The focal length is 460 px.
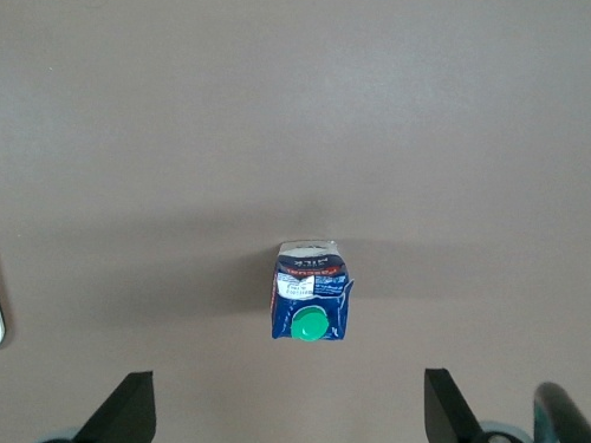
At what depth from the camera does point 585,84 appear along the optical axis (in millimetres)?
559

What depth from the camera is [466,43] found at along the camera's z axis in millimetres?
557

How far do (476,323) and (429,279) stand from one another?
0.09 metres

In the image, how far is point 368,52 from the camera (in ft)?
1.85

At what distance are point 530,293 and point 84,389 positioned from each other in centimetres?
63.9

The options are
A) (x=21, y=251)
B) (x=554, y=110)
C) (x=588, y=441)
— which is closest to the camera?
(x=588, y=441)

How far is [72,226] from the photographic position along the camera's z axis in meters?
0.62

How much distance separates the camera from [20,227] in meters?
0.62

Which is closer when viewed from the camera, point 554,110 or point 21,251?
point 554,110

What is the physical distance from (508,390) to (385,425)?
0.601 ft

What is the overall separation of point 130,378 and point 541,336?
62.1 cm

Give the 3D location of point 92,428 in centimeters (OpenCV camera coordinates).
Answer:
(-5.1, 5.2, 11.9)

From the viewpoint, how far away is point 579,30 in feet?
1.79

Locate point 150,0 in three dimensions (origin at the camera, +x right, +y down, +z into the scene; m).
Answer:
(-0.178, -0.273, 0.564)

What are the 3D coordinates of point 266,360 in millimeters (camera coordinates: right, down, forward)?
(-40, 195, 647)

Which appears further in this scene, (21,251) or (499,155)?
(21,251)

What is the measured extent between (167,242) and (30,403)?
1.032 feet

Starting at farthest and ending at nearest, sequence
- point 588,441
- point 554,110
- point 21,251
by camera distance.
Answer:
point 21,251 > point 554,110 > point 588,441

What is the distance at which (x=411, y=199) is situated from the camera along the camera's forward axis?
596 millimetres

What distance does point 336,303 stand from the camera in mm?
420

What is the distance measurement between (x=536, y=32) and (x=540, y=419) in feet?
1.62

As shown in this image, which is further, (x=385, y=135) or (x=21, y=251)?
(x=21, y=251)

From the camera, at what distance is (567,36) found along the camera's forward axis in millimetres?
549
